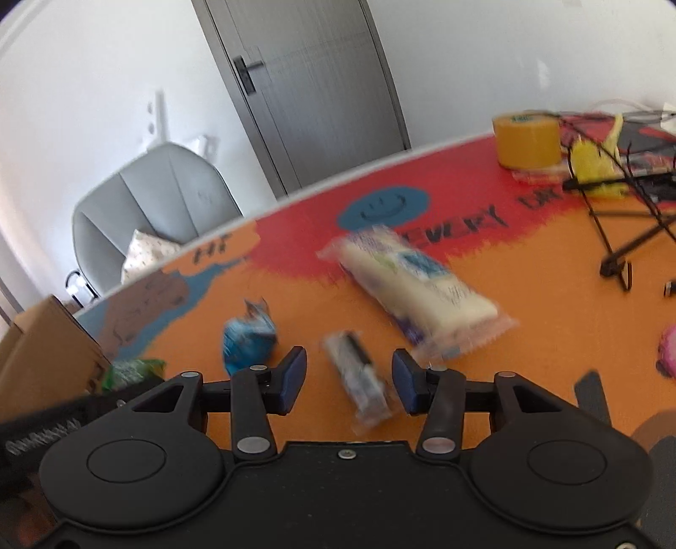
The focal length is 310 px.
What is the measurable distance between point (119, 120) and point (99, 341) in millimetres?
1738

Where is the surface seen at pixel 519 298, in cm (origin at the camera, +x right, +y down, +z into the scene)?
(10.8, 1.3, 17.7)

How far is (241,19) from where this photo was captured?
1187 mm

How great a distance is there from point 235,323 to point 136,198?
2.639 ft

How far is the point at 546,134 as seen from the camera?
0.260m

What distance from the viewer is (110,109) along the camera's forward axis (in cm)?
124.5

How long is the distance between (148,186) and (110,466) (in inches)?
36.32

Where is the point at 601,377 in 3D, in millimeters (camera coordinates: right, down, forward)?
(131, 51, 118)

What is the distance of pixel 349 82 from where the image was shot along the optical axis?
60.47 inches

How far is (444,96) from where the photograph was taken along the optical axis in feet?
3.667

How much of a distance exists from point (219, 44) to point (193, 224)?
3.948 feet

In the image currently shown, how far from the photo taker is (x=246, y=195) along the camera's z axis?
1791 mm

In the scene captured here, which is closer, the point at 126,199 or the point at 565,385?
the point at 565,385

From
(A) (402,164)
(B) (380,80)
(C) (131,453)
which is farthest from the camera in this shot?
(B) (380,80)

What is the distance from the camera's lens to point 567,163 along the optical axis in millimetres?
273

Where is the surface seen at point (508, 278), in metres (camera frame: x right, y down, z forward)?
(0.108, 0.000, 0.191)

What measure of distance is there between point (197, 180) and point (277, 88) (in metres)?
1.045

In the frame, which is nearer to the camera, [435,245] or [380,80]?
[435,245]

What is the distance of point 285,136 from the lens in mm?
1644

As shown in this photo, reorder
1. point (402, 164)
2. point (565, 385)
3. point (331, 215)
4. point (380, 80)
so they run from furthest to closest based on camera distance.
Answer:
point (380, 80)
point (402, 164)
point (331, 215)
point (565, 385)

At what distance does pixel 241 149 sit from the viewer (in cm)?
162.6

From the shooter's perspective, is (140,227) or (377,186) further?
(140,227)

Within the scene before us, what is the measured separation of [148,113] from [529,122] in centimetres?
187.0
